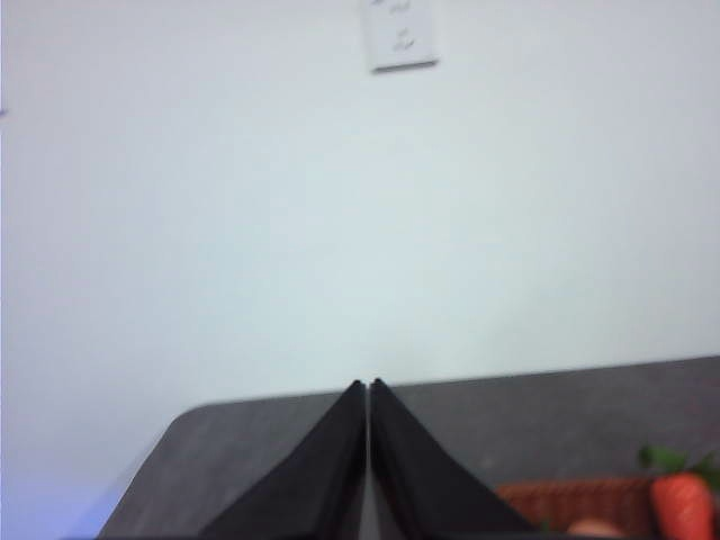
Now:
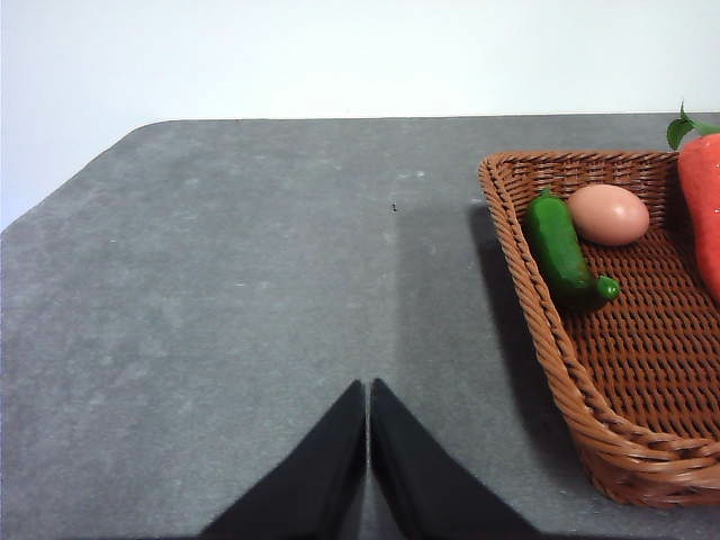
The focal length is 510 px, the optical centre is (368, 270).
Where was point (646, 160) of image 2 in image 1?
[624, 489]
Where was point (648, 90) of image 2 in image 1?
[623, 346]
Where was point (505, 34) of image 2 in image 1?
[489, 315]
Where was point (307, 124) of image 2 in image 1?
[326, 400]
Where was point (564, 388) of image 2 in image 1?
out of view
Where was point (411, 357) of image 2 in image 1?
out of view
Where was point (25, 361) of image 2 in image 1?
out of view
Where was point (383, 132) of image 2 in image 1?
hidden
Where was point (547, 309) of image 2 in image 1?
out of view
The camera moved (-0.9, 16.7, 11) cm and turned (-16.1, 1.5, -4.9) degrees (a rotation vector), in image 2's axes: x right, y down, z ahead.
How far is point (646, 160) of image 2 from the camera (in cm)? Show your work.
Match in image 1: (624, 489)
Lens distortion: small
Without the rotation = (624, 489) rotated by (16.1, -1.5, 4.9) degrees = (576, 351)
Shift in y = 351 - 160 = 191 px
Pixels from centre = 351 - 270 = 81 px
Depth = (focal length · move down - pixels from centre · move ahead) / shift = (510 · 16.7 - 81 · 11) / 191 = (8517 - 891) / 191 = 7626 / 191 = 39.9 cm
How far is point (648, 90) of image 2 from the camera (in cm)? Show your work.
Match in image 1: (623, 346)
Lens distortion: small
Without the rotation = (623, 346) rotated by (16.1, -1.5, 4.9) degrees = (603, 222)
Shift in y = 222 - 90 = 132 px
Pixels from centre = 222 - 270 = -48 px
Depth = (focal length · move down - pixels from centre · move ahead) / shift = (510 · 16.7 - (-48) · 11) / 132 = (8517 - (-528)) / 132 = 9045 / 132 = 68.5 cm
